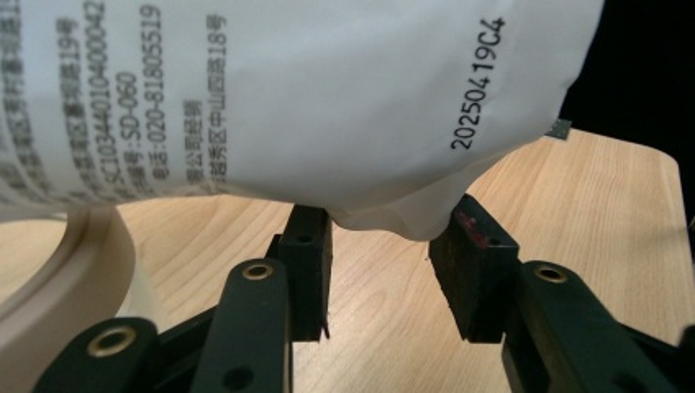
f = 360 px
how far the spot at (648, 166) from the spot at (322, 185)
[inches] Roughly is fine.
14 in

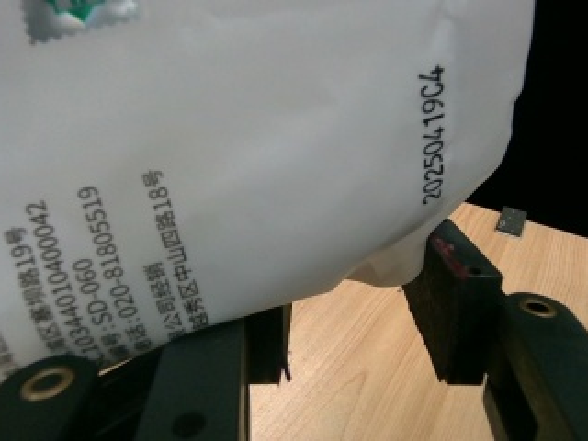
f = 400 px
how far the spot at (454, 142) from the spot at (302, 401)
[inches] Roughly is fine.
7 in

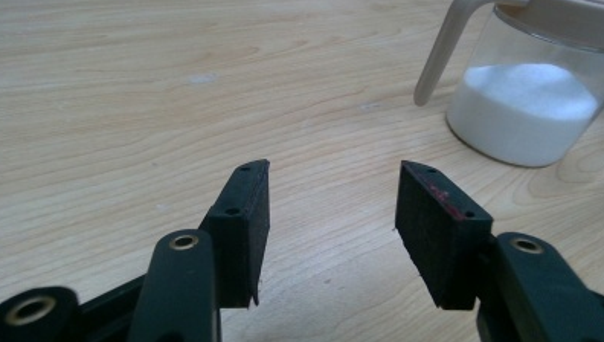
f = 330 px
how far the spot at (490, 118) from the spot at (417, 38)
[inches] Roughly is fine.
7 in

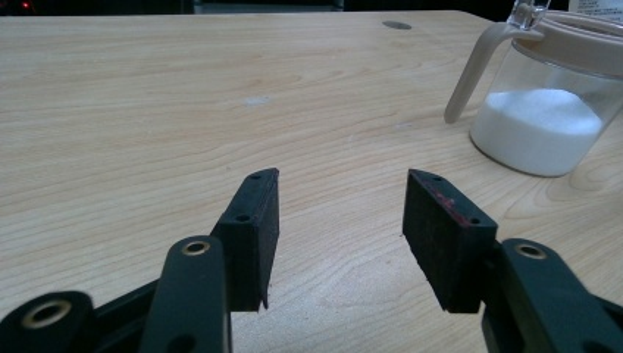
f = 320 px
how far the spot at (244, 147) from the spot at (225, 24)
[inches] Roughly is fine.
11 in

